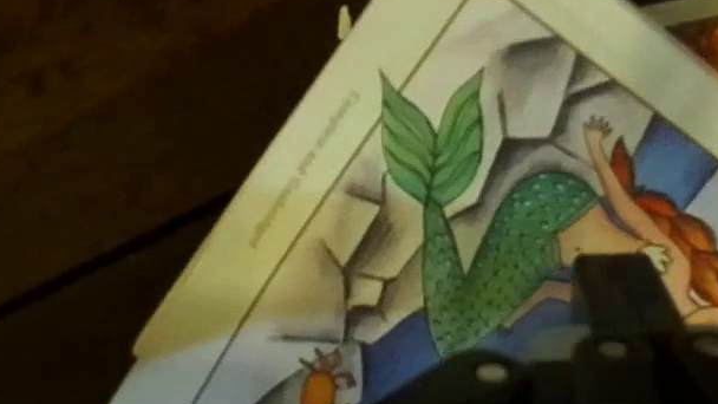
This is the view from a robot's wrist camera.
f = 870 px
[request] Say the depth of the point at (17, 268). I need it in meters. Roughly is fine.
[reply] 0.27
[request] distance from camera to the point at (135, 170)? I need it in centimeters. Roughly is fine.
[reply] 25
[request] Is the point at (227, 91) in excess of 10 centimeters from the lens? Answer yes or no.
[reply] Yes
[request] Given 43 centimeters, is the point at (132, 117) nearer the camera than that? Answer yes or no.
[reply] Yes
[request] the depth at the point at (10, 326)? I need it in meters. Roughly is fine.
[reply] 0.27
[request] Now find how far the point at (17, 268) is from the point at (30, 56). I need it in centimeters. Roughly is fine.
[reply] 6
